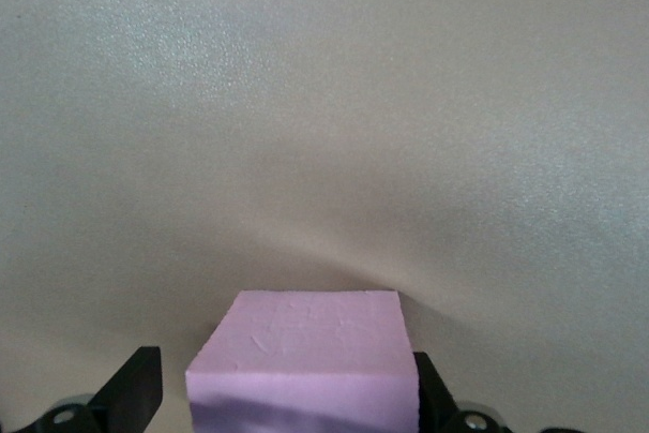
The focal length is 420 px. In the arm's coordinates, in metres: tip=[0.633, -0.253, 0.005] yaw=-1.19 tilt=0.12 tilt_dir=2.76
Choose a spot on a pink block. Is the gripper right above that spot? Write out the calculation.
Pink block: at (302, 378)
Going straight down, the gripper lands at: (287, 357)
Offset right in the picture ≈ 0.014 m
Offset up in the picture ≈ 0.029 m (as if seen from straight overhead; perspective puts the point's pixel below the landing spot)
Picture right, in the arm's axes = (cos(yaw), sin(yaw)) = (cos(-1.19), sin(-1.19)) = (0.372, -0.928)
Picture up, in the arm's axes = (-sin(yaw), cos(yaw)) = (0.928, 0.372)
Move = offset right × picture right + offset up × picture up = 0.014 × (0.372, -0.928) + 0.029 × (0.928, 0.372) = (0.032, -0.002) m
Goal = tip + move = (0.633, -0.253) + (0.032, -0.002) = (0.665, -0.255) m
Distance to move = √(0.032² + (-0.002)²) = 0.032 m
Lined up (within 0.02 m)? 0.032 ≥ 0.02, so no
